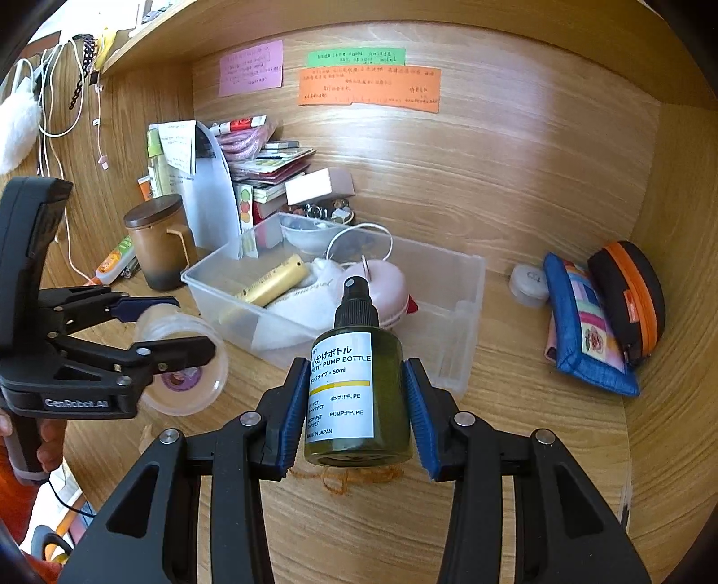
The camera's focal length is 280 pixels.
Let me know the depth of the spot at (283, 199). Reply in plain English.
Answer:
The spot at (283, 199) is at a depth of 38.1cm.
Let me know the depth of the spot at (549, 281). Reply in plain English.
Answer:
The spot at (549, 281) is at a depth of 29.4cm.
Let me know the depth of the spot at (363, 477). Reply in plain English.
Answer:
The spot at (363, 477) is at a depth of 16.8cm.
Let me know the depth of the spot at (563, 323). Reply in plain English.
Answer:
The spot at (563, 323) is at a depth of 22.3cm.
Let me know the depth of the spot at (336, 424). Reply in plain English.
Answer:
The spot at (336, 424) is at a depth of 8.6cm.
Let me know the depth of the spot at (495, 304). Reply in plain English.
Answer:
The spot at (495, 304) is at a depth of 32.4cm.
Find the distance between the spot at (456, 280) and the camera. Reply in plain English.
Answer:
From the viewpoint of this photo, the spot at (456, 280) is 28.2cm away.
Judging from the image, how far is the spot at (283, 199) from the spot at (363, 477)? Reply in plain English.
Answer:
The spot at (283, 199) and the spot at (363, 477) are 36.4cm apart.
